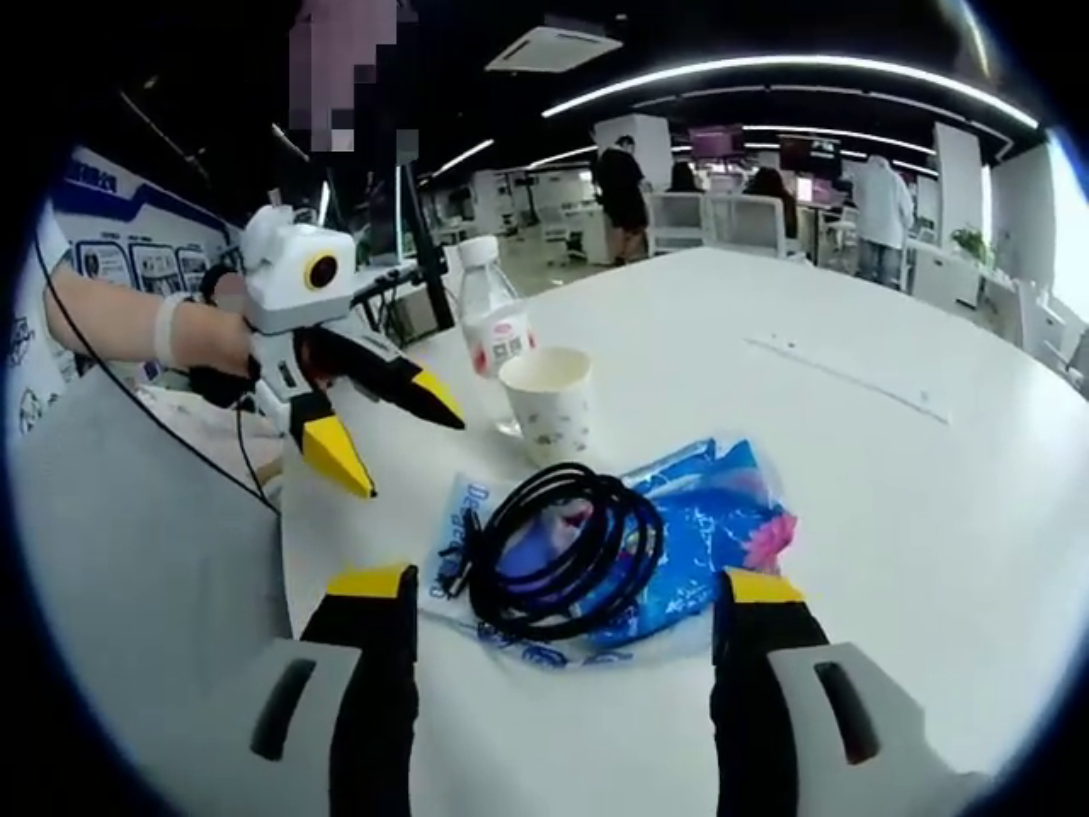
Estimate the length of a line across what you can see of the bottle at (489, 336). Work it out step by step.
Actual size ≈ 5.4 cm
Opposite edges: (466, 343), (530, 325)
Apparent size = √((530 − 466)² + (343 − 325)²) = 66 px
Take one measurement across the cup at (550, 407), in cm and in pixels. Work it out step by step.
Actual size ≈ 5.4 cm
Opposite edges: (513, 407), (591, 407)
Apparent size = 591 − 513 = 78 px
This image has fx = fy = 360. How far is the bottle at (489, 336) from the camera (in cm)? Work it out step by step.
Distance = focal length × actual size ÷ apparent size = 360 × 5.4 ÷ 66 = 29.5 cm
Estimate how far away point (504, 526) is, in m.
0.217
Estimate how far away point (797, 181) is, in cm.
208.6
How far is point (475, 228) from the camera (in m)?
4.762
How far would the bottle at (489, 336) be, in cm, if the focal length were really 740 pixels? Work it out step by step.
Distance = focal length × actual size ÷ apparent size = 740 × 5.4 ÷ 66 = 60.5 cm
